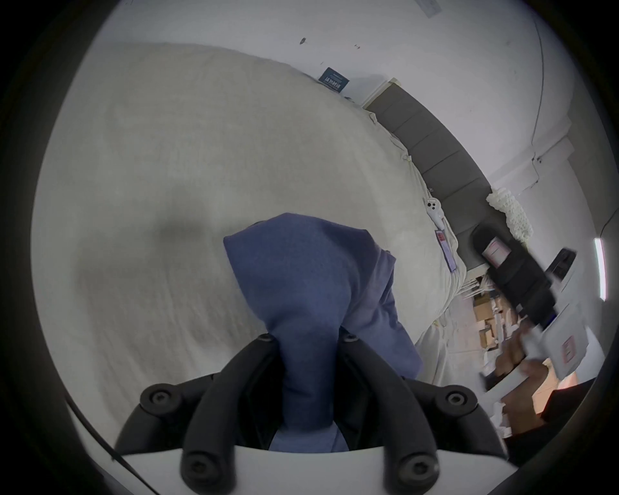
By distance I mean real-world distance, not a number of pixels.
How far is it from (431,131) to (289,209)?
0.932 metres

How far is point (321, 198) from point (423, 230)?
1.341 feet

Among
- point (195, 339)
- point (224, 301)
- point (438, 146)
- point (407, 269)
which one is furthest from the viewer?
point (438, 146)

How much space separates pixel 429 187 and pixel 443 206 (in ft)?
0.377

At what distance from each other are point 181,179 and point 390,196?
44.7 cm

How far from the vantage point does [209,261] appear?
0.140 metres

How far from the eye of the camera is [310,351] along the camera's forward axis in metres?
0.088

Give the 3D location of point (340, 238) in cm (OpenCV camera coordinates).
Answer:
(2.4, -0.7, 14.2)

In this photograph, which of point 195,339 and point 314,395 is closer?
point 314,395

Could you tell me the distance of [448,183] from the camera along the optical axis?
632 mm

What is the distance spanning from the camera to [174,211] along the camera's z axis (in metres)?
0.134

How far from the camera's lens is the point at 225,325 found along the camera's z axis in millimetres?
128

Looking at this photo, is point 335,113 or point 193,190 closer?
point 193,190

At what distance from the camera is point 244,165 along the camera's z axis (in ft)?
0.655

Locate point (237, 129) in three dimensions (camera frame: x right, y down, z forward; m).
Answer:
(-0.106, -0.172, 0.216)

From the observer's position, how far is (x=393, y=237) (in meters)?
0.348

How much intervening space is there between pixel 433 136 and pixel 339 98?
504mm

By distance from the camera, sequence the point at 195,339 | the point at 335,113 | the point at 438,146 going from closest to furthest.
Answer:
the point at 195,339, the point at 335,113, the point at 438,146

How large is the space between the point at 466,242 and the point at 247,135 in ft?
2.748

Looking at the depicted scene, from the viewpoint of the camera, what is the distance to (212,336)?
11.8 centimetres

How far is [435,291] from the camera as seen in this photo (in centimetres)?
39.1

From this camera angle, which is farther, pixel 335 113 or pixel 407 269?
pixel 335 113

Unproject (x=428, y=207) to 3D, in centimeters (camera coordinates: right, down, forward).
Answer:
(46.4, -15.7, 60.6)
